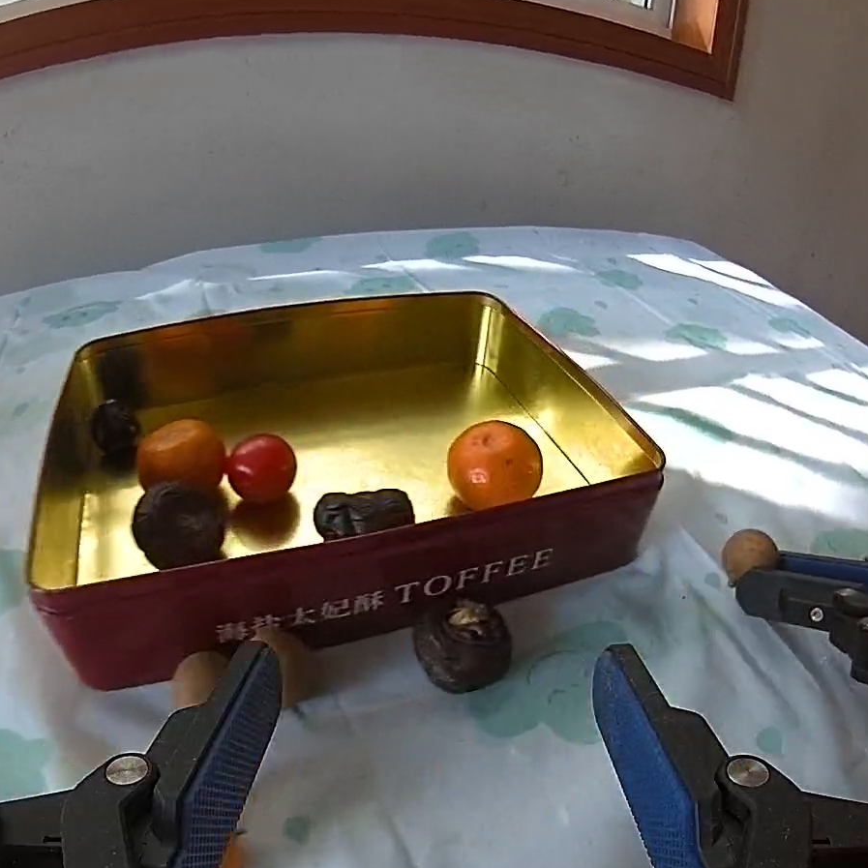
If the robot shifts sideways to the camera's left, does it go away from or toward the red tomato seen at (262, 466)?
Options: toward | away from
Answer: toward
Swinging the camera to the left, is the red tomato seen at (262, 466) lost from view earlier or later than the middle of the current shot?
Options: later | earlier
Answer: later
